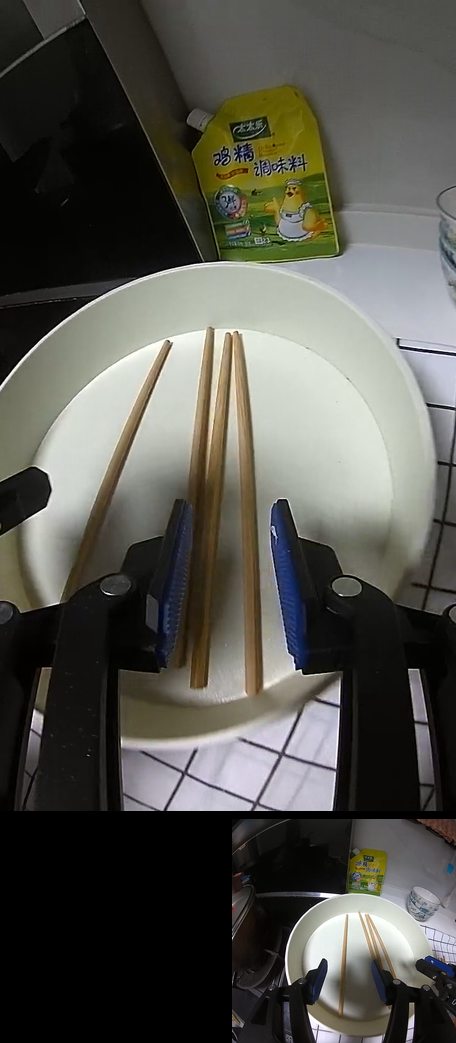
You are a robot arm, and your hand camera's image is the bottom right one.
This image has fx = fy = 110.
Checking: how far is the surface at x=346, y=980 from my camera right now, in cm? Around 19cm
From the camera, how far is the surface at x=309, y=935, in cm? Around 23cm
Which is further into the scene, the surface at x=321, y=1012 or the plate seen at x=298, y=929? The plate seen at x=298, y=929
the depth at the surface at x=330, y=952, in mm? Around 220mm
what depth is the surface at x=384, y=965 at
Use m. Around 0.21m
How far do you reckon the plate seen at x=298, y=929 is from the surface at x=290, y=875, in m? Around 0.25m
